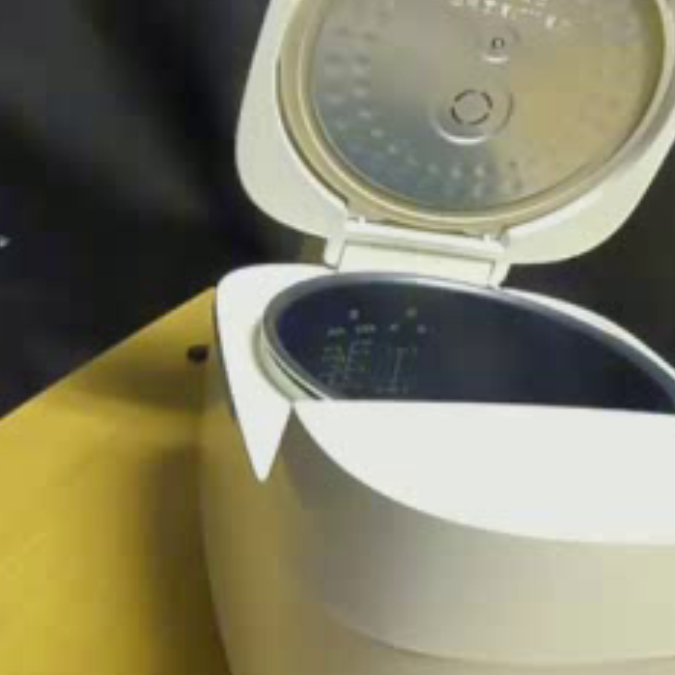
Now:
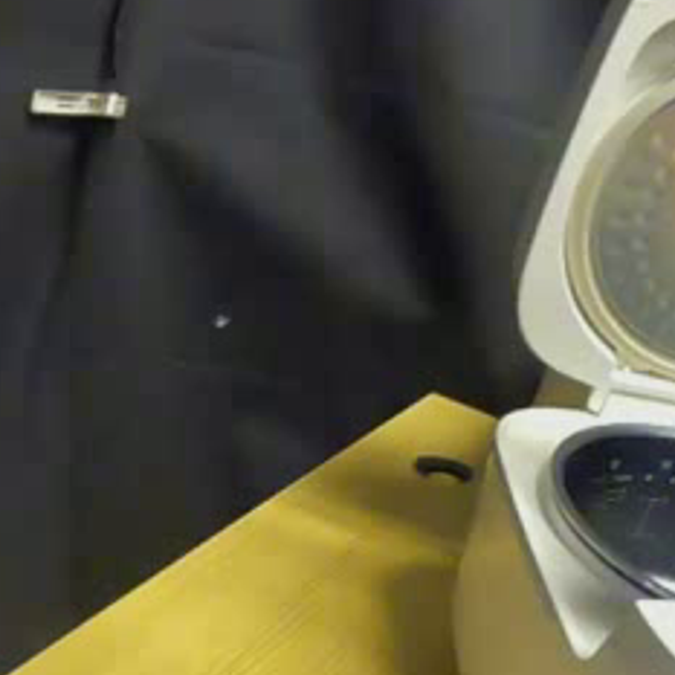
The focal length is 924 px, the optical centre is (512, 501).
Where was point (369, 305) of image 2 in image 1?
[142, 212]
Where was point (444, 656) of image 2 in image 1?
[192, 532]
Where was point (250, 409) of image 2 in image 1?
[36, 328]
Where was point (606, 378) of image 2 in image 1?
[340, 229]
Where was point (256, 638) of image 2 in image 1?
[5, 534]
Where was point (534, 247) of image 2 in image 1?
[247, 105]
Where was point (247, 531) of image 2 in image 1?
[5, 430]
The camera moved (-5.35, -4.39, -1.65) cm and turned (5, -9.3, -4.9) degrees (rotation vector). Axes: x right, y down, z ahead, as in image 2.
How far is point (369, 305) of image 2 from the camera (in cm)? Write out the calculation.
In image 1: (142, 212)
Lens distortion: too large to triangulate
Estimated depth ~ 86.5 cm
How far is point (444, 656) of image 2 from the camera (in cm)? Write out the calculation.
In image 1: (192, 532)
Lens distortion: too large to triangulate
Estimated depth ~ 51.5 cm
